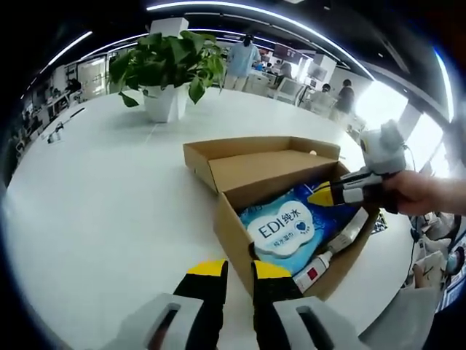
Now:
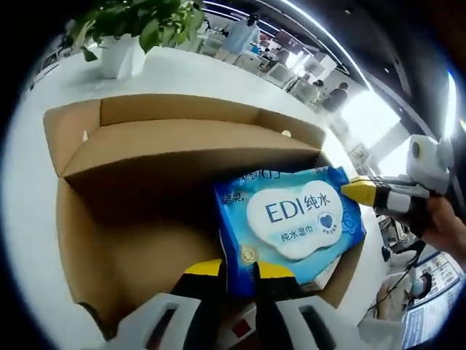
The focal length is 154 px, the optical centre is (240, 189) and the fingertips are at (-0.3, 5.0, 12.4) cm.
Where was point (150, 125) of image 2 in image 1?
[221, 164]
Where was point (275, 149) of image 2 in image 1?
[307, 169]
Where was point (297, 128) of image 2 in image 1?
[318, 147]
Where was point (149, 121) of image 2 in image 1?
[218, 159]
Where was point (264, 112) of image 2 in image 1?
[294, 139]
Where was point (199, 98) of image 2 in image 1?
[249, 137]
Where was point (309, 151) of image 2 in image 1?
[330, 164]
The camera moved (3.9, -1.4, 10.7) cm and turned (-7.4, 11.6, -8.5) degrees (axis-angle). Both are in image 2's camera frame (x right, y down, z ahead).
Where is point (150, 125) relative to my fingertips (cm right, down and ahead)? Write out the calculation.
Match in image 1: (221, 164)
Lens distortion: too large to triangulate
Estimated depth ≈ 14.4 cm
Right of the camera ≈ -10.4 cm
Down from the camera ≈ -7.5 cm
From the fingertips = (right, down, depth) - fingertips = (-10.4, -7.5, 14.4) - (-0.3, 5.0, 12.4) = (-10.1, -12.5, 2.0) cm
Between the fingers? no
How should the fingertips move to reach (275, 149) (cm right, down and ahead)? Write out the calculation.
Match in image 1: (307, 169)
Lens distortion: small
Without the rotation = (307, 169) rotated by (7.4, -11.6, 8.5) degrees = (277, 158)
Shift in y = 158 - 149 = 9 px, too small to triangulate
Estimated depth ≈ 14.0 cm
Right of the camera ≈ 3.4 cm
Down from the camera ≈ -3.9 cm
From the fingertips = (right, down, depth) - fingertips = (3.4, -3.9, 14.0) - (-0.3, 5.0, 12.4) = (3.7, -8.9, 1.6) cm
Between the fingers? no
